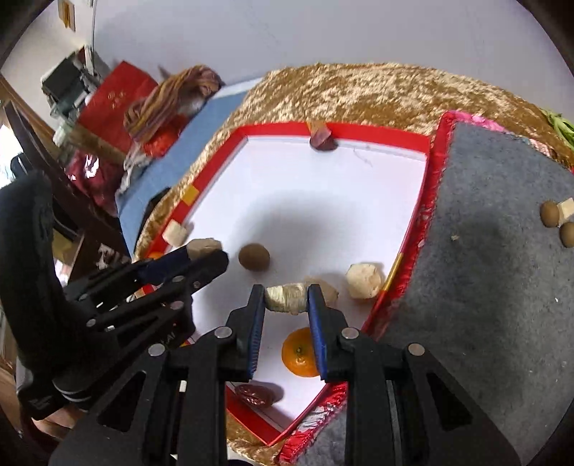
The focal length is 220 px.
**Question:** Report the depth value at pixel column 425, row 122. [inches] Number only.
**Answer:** 7.0

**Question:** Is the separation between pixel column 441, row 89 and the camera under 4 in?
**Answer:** no

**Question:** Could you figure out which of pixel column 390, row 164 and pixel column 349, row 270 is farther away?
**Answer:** pixel column 390, row 164

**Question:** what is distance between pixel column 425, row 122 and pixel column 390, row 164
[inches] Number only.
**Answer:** 3.0

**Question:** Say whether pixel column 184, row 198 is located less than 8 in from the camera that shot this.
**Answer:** no

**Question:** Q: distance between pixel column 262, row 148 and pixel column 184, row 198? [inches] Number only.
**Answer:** 5.0

